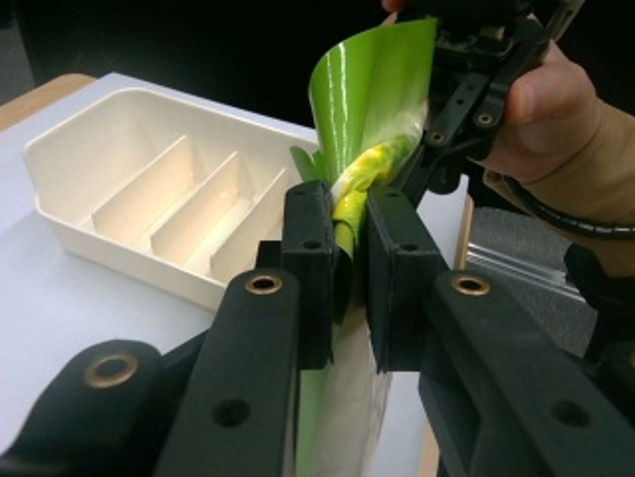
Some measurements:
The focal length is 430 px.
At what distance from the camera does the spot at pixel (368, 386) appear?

Depth: 110 mm.

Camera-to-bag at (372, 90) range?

About 134 mm from the camera.

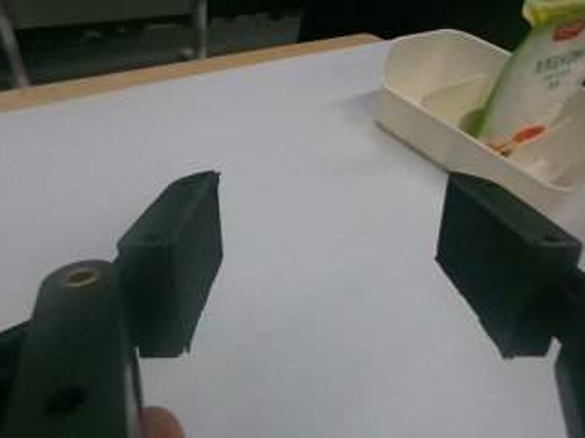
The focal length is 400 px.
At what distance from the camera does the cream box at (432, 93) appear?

Depth: 410 mm.

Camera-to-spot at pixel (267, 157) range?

About 385 mm from the camera.

